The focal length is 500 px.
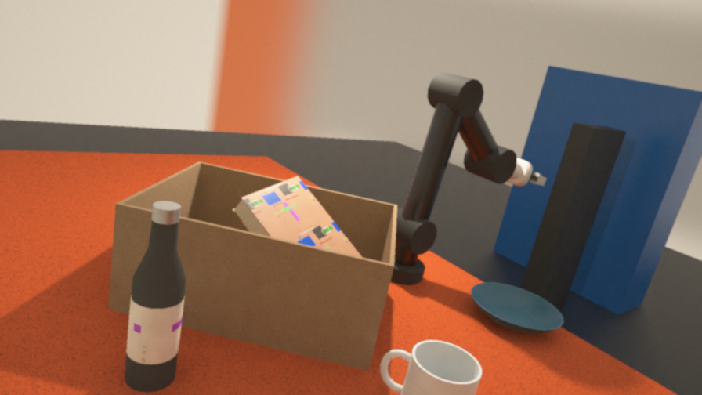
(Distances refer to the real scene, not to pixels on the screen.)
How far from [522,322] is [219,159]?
44.03 inches

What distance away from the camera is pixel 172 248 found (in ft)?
1.900

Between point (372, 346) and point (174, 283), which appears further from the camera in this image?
point (372, 346)

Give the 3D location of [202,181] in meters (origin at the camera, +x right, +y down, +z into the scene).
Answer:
(-0.295, -0.032, 0.999)

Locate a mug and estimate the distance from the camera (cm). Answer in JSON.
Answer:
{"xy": [438, 364], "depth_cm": 69.6}

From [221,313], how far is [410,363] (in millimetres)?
286

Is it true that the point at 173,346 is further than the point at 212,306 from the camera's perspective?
No

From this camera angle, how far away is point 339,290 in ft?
2.321

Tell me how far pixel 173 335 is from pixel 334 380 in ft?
0.758

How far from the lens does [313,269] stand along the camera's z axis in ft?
2.306

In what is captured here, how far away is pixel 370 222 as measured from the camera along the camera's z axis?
98.5cm

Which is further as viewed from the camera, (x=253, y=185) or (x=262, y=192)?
(x=253, y=185)

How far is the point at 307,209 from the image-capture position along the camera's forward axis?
0.852 meters

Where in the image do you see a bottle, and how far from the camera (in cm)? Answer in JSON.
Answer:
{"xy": [157, 306], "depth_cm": 57.7}

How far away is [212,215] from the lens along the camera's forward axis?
3.332 feet

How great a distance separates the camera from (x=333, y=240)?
0.844 metres

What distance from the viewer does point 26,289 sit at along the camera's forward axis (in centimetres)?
76.3

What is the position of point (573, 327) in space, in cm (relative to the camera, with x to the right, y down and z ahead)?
(114.6, 66.9, 259.4)

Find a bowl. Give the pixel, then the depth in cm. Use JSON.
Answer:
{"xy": [516, 308], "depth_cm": 102.9}

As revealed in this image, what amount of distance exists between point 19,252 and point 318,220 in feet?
1.693
